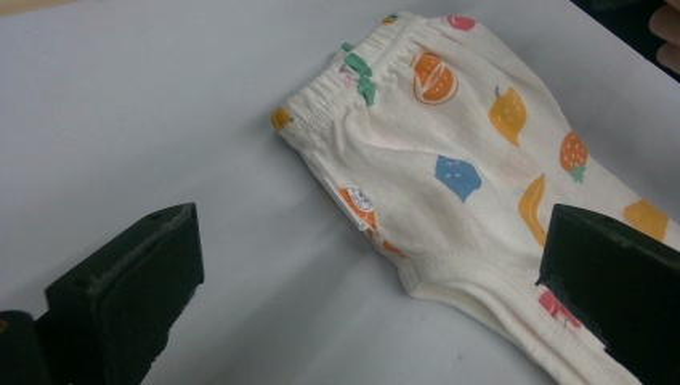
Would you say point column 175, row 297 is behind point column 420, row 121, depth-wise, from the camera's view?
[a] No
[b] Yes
[a] No
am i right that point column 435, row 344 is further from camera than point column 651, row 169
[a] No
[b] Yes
[a] No
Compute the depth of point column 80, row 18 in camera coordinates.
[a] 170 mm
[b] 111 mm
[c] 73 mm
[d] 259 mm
[a] 170 mm
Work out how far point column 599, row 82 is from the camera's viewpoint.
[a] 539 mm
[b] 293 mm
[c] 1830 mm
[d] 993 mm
[b] 293 mm
